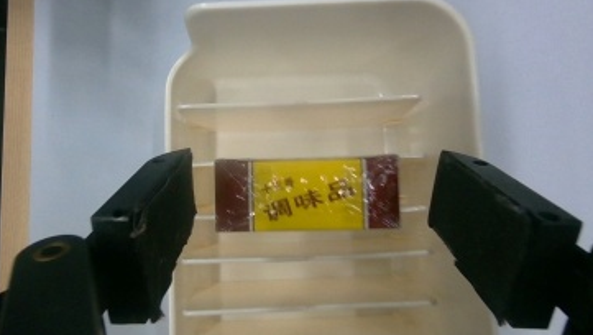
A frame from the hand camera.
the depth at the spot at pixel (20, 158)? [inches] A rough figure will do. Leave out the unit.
10
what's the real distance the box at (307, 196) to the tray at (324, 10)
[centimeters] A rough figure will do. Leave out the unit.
9
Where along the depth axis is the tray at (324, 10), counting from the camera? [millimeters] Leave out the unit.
154
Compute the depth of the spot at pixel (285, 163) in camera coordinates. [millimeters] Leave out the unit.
113
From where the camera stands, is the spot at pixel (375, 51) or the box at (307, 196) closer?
box at (307, 196)
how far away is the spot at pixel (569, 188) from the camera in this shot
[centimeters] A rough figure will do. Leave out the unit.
25
